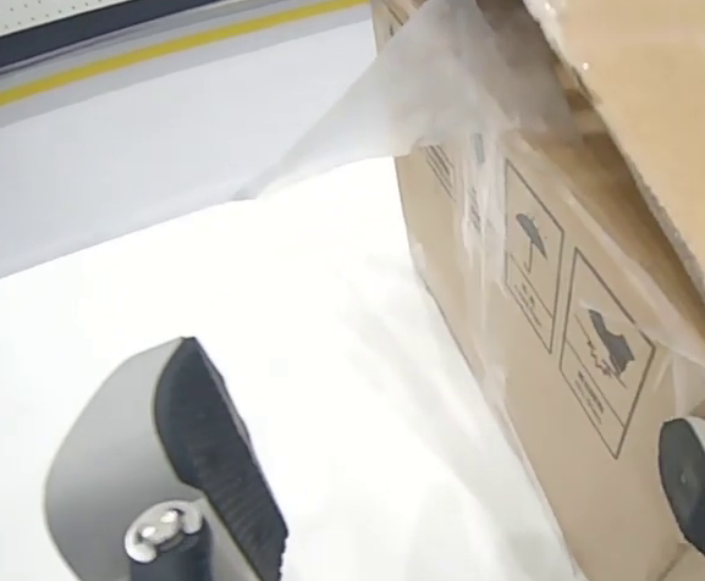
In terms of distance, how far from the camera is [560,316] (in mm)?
152

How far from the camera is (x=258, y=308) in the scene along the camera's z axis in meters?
0.35

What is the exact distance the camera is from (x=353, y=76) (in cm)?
185.0

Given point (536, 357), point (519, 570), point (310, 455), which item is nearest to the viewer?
point (536, 357)

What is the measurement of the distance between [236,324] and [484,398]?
149 millimetres

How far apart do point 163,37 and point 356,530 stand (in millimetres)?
2236

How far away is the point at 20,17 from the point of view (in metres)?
2.08

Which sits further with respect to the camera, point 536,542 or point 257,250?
point 257,250

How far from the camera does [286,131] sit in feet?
5.57

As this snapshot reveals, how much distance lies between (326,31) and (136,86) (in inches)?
24.00

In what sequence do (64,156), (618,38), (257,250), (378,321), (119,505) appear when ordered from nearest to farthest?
(119,505)
(618,38)
(378,321)
(257,250)
(64,156)

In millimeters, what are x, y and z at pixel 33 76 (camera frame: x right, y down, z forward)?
(-971, -656, 2122)

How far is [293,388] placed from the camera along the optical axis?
309mm

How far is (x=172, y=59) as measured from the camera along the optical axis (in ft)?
6.78

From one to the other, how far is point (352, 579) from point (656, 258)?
189 mm

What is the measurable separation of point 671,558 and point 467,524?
0.381 feet

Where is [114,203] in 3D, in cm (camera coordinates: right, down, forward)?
(-56.4, -20.5, 160.1)

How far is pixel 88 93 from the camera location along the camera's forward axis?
1994mm

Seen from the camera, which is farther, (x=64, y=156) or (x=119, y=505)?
(x=64, y=156)

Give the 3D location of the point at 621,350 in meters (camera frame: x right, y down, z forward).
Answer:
(0.060, 0.013, 0.124)

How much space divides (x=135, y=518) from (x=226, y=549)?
0.01 metres

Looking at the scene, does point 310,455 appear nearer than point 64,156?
Yes

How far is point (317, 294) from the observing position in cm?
35.1
